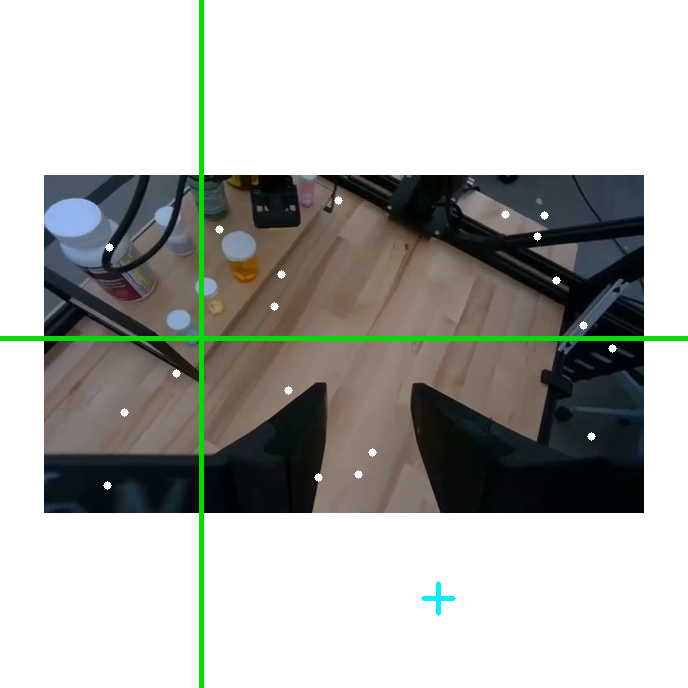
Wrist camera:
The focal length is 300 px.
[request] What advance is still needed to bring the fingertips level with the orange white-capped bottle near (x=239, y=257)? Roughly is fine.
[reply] about 326 mm
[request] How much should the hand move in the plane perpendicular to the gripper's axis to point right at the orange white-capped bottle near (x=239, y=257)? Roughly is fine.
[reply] 154 mm left, then 29 mm up
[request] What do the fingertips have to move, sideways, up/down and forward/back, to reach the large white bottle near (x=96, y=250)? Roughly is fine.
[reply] 287 mm left, then 42 mm up, then 250 mm forward
